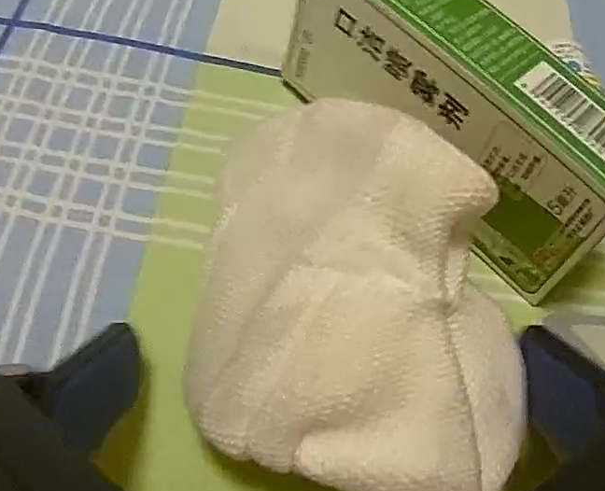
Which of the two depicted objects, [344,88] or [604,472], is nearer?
[604,472]

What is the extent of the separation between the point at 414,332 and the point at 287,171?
46mm

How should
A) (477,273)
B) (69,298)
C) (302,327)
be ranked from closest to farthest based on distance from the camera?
(302,327) → (69,298) → (477,273)

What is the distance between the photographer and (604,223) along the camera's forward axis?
166 millimetres

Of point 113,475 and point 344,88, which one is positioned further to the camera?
point 344,88

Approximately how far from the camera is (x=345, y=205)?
0.453 feet

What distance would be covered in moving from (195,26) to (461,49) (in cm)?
10.8

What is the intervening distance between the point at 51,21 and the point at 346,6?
0.113 meters

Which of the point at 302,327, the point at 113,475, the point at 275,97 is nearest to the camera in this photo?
the point at 302,327

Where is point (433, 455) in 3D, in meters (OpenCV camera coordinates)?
(0.024, 0.040, 0.127)

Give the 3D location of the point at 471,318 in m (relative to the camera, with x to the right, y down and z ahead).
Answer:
(0.034, 0.015, 0.140)

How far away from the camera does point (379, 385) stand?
0.128 metres

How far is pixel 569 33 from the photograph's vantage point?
27.6 centimetres

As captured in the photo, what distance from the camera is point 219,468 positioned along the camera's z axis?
165 millimetres

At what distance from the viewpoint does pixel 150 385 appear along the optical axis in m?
0.173

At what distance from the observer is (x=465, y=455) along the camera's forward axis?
0.422 ft

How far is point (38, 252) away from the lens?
0.187 meters

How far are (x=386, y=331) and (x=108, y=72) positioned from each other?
5.70 inches

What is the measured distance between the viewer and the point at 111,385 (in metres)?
0.130

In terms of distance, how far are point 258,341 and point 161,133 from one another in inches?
4.01

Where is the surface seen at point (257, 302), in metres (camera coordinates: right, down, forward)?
(-0.009, 0.012, 0.140)

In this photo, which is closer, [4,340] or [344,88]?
[4,340]

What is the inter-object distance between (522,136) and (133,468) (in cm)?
12.8
